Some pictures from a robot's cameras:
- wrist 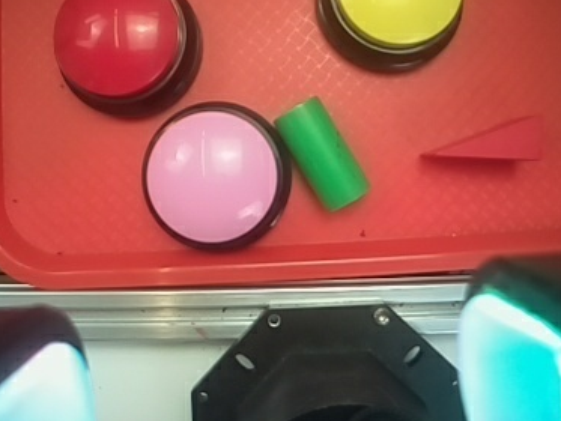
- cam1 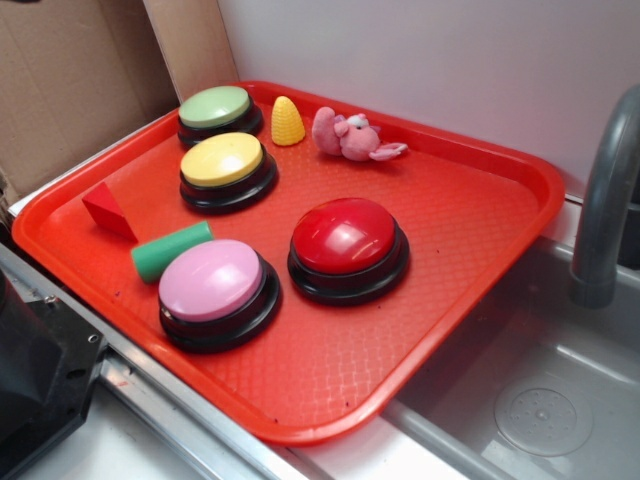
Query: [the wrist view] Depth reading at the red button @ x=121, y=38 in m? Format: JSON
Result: {"value_m": 0.264}
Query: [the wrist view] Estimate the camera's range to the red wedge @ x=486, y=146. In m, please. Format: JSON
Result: {"value_m": 0.273}
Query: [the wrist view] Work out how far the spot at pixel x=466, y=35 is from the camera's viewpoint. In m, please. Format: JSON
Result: {"value_m": 0.297}
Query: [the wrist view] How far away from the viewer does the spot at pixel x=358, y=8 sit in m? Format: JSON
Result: {"value_m": 0.264}
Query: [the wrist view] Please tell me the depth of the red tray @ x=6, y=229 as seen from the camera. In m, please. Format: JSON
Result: {"value_m": 0.298}
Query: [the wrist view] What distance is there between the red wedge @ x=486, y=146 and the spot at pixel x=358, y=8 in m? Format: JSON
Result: {"value_m": 0.105}
